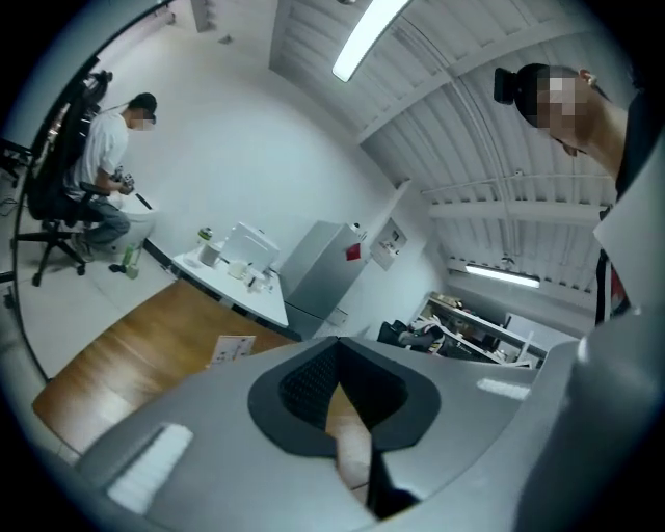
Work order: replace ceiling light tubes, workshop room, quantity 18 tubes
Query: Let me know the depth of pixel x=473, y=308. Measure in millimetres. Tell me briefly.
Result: Estimated at 3170 millimetres.
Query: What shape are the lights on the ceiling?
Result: They are long, narrow rectangles.
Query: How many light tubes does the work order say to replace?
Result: The work order calls for 18 tubes.
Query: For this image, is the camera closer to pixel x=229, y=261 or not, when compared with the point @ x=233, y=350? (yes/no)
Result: No
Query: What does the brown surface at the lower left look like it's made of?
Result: Wood, or a wood-look laminate
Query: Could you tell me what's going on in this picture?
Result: A fisheye view from a gripper shows a white-walled room with a metal ceiling, where one person sits in an office chair on the left and another with something strapped to their head leans in at the right.
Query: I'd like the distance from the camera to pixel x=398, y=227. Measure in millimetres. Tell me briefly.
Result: Looks like 2118 millimetres.
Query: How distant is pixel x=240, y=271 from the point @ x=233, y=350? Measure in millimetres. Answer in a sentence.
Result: I'd say 608 millimetres.
